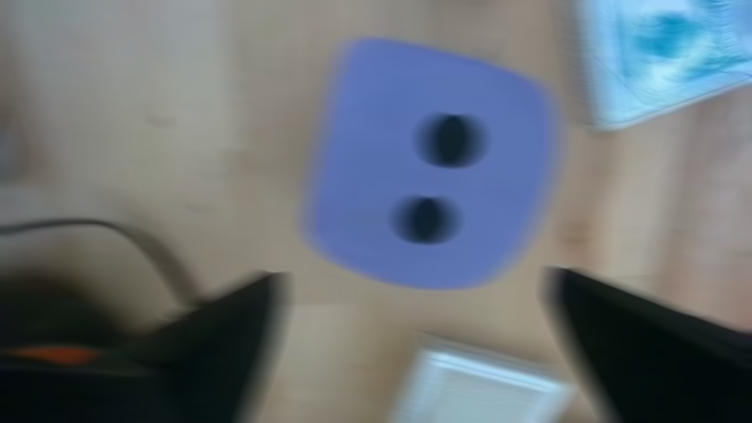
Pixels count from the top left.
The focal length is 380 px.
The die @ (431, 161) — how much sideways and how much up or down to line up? 0.6 cm to the right, 3.0 cm up.
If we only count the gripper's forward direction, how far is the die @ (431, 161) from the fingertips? 2.2 cm.
